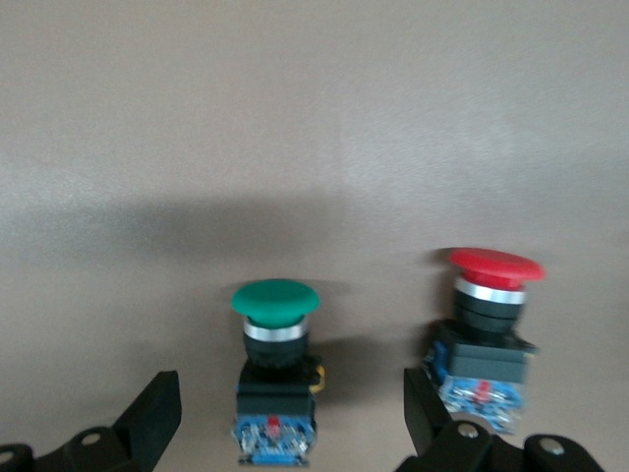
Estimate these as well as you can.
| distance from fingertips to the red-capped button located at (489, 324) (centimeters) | 8.8 |
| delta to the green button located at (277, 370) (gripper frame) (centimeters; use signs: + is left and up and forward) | [0.6, 0.2, 0.2] |
